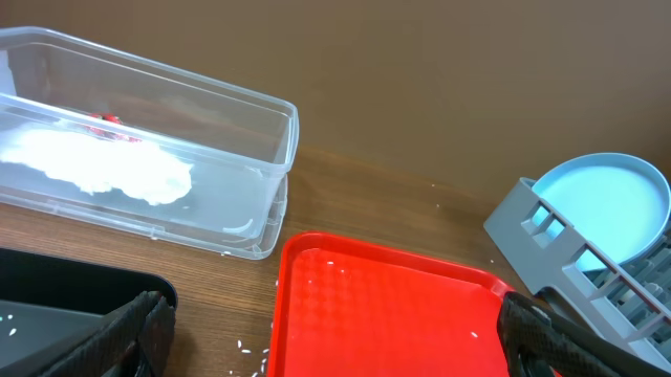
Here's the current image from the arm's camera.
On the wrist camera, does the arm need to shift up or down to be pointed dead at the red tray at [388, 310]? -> Down.
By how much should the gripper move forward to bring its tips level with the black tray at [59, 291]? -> Roughly 10.9 centimetres.
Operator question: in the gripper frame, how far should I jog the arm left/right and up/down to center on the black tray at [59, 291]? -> 19.4 centimetres to the left and 9.6 centimetres down.
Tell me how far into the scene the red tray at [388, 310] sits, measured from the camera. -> Roughly 34.1 centimetres.
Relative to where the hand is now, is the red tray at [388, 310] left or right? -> Right.
